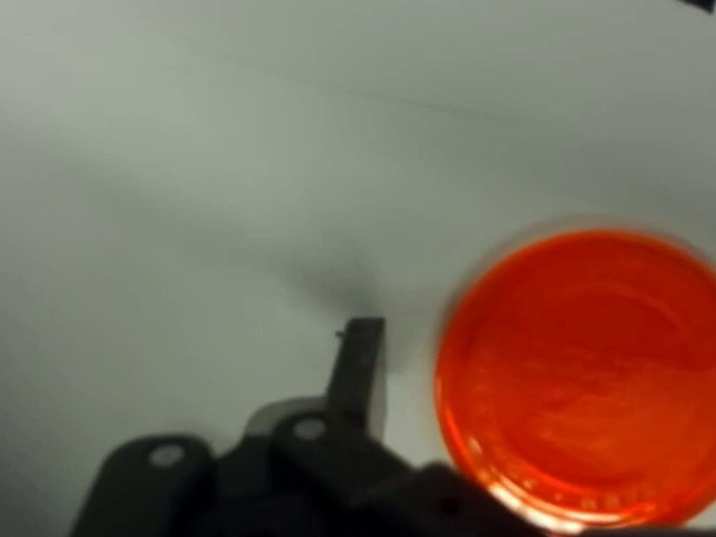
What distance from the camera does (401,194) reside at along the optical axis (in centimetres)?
16.1

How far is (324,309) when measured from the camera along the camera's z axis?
169mm

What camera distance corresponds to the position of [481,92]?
0.154 m

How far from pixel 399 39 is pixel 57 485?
121 millimetres

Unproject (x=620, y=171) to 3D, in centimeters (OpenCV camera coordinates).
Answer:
(5.1, -1.9, 15.4)

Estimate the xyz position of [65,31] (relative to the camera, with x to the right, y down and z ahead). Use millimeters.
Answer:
(-56, -46, 164)

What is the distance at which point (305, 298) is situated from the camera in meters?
0.169

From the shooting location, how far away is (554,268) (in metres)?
0.158

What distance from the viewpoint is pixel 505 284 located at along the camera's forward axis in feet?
0.526

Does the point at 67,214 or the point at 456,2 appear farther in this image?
the point at 67,214

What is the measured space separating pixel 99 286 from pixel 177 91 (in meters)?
0.044

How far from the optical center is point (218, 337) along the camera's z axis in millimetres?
174

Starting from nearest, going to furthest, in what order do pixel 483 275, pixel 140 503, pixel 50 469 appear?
pixel 140 503, pixel 483 275, pixel 50 469

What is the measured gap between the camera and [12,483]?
0.189m

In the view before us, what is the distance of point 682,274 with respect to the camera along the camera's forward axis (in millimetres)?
154

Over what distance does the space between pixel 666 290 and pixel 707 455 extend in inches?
1.40

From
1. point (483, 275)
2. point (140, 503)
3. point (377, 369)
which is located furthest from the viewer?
point (483, 275)

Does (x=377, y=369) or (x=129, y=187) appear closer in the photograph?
(x=377, y=369)

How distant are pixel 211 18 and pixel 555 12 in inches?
2.58

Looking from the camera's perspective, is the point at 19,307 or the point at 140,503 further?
the point at 19,307

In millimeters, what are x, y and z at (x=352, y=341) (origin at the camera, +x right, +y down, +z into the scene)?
(-1, 13, 145)

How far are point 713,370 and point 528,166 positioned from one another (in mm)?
55
